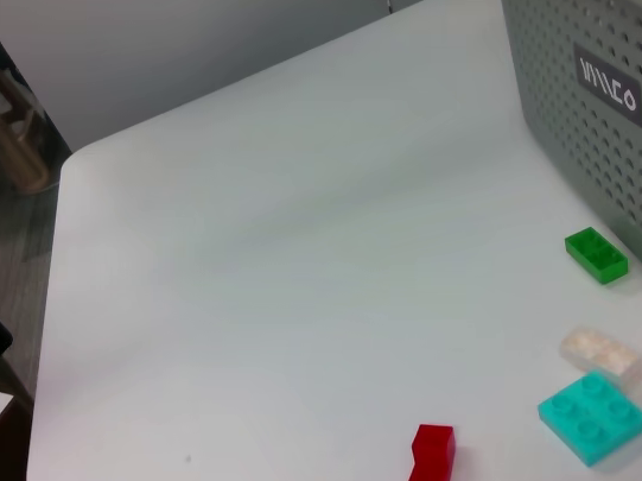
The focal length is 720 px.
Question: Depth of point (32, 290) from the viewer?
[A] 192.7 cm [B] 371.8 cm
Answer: [A] 192.7 cm

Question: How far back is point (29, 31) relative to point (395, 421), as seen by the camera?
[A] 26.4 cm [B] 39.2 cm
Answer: [B] 39.2 cm

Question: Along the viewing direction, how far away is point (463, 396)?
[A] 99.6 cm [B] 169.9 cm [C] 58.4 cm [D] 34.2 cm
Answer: [D] 34.2 cm

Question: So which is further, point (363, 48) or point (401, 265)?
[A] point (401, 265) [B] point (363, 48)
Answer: [B] point (363, 48)

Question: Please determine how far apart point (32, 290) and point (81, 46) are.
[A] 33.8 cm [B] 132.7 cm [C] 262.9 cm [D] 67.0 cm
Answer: [B] 132.7 cm

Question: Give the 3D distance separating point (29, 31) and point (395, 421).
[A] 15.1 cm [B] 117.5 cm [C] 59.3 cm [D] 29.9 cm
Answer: [C] 59.3 cm

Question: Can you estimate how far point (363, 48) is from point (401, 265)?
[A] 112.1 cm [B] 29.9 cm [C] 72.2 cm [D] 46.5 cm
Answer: [B] 29.9 cm

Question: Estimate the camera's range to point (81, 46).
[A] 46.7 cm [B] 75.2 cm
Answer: [B] 75.2 cm

